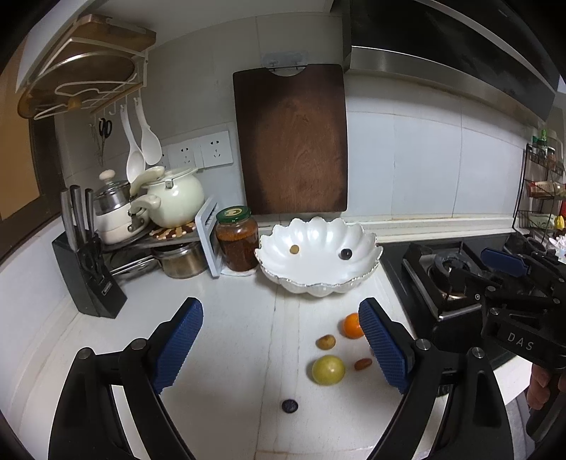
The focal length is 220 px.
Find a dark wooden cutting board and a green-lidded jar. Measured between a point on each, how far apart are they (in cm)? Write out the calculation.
Dark wooden cutting board: pixel (292, 120), depth ≈ 46.7 cm
Green-lidded jar: pixel (236, 227), depth ≈ 48.4 cm
Difference in the image plane ≈ 28.9 cm
Depth difference = 48.4 − 46.7 = 1.7 cm
Distance = √(difference in the image plane² + depth difference²) = √(28.9² + 1.7²) = 28.9 cm
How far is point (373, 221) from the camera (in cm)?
61.1
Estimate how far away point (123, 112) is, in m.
0.377
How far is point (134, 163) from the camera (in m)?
0.453
